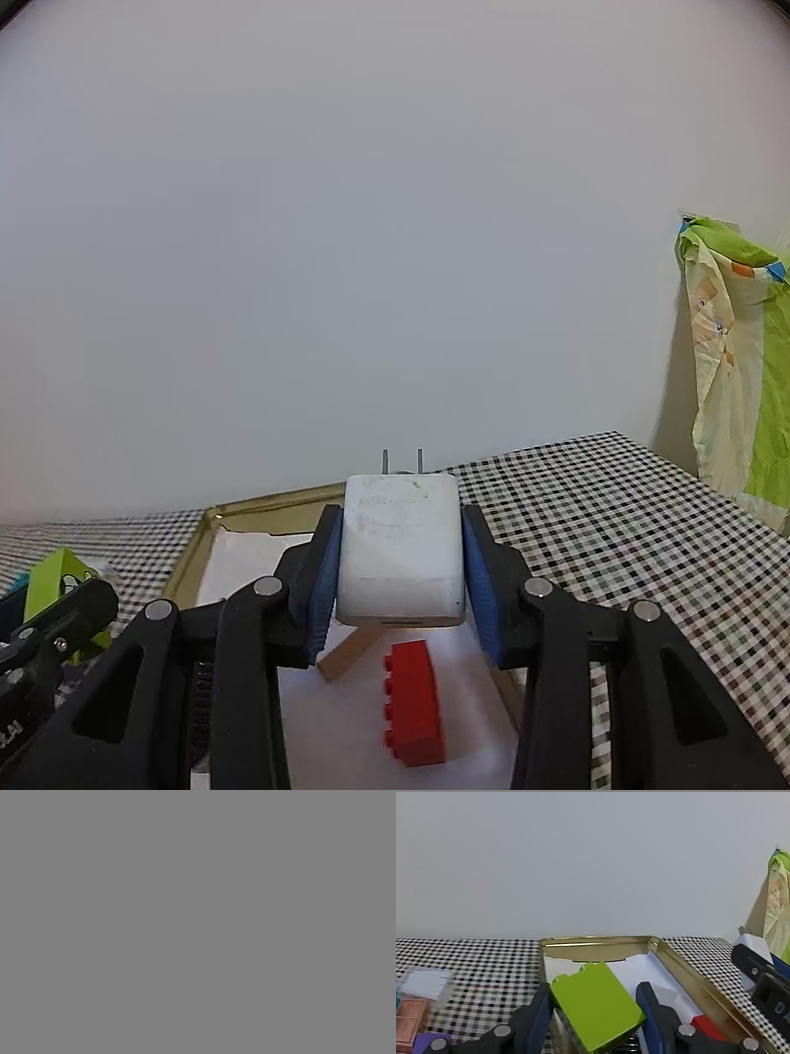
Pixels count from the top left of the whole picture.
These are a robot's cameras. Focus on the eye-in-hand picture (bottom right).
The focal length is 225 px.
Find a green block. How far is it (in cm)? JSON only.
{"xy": [596, 1011], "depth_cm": 9.7}
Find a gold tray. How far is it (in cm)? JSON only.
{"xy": [709, 992], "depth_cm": 25.7}
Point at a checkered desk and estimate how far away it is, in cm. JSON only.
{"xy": [485, 959], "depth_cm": 32.8}
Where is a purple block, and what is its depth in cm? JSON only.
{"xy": [420, 1042], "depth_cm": 14.9}
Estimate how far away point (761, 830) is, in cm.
43.8
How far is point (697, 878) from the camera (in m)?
0.453
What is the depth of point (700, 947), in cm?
47.8
